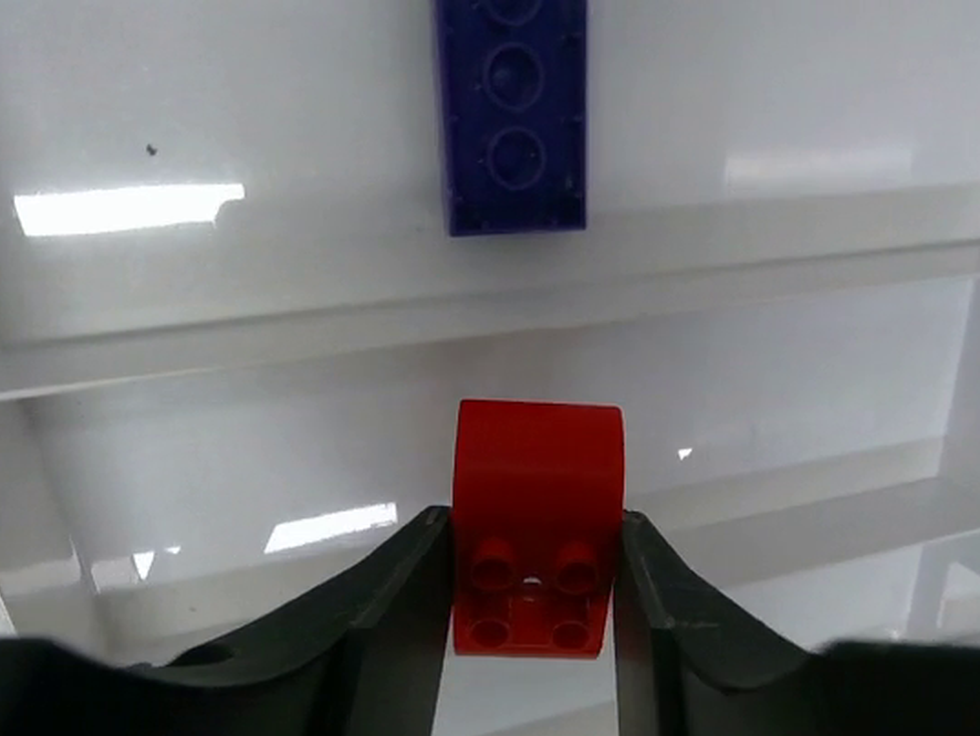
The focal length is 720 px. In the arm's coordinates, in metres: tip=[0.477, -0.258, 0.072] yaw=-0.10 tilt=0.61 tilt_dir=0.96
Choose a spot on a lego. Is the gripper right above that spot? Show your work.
Lego: pixel (510, 55)
Where the gripper would land: (524, 524)
Gap right in the picture ≈ 0.007 m
Gap up in the picture ≈ 0.092 m
Picture right, in the arm's axes = (cos(yaw), sin(yaw)) = (cos(-0.10), sin(-0.10)) = (0.995, -0.100)
Picture up, in the arm's axes = (-sin(yaw), cos(yaw)) = (0.100, 0.995)
Move = gap right × picture right + gap up × picture up = 0.007 × (0.995, -0.100) + 0.092 × (0.100, 0.995) = (0.016, 0.091) m
New position = tip + move = (0.477, -0.258) + (0.016, 0.091) = (0.493, -0.167) m
Distance to move = √(0.016² + 0.091²) = 0.092 m
Lined up (within 0.02 m)? 0.092 ≥ 0.02, so no
